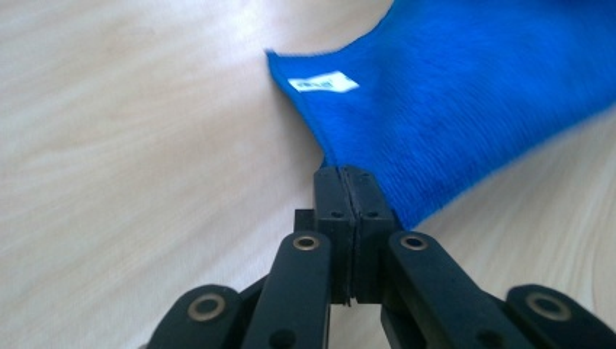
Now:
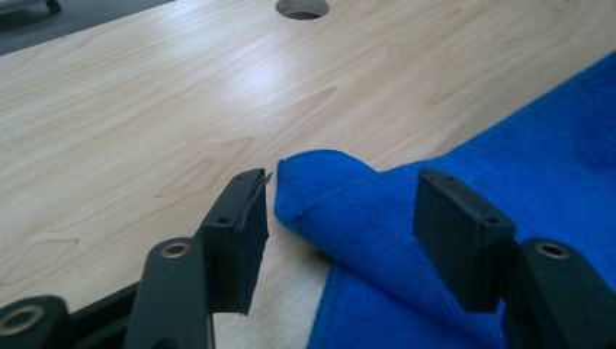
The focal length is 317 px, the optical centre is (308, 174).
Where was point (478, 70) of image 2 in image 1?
out of view
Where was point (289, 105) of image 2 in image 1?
out of view
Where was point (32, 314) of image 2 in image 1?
on the gripper
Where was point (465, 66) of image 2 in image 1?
out of view
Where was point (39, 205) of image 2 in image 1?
[118, 12]
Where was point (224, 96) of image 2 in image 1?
out of view
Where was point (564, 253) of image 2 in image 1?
on the gripper
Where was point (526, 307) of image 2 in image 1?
on the gripper
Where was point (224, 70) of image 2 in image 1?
out of view
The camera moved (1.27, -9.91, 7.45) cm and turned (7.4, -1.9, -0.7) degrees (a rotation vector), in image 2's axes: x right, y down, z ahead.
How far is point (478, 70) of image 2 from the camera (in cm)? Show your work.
Match in image 1: out of view, so can't triangulate
Estimated depth ≈ 23.6 cm
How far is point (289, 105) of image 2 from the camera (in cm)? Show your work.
Match in image 1: out of view, so can't triangulate
Estimated depth ≈ 20.7 cm
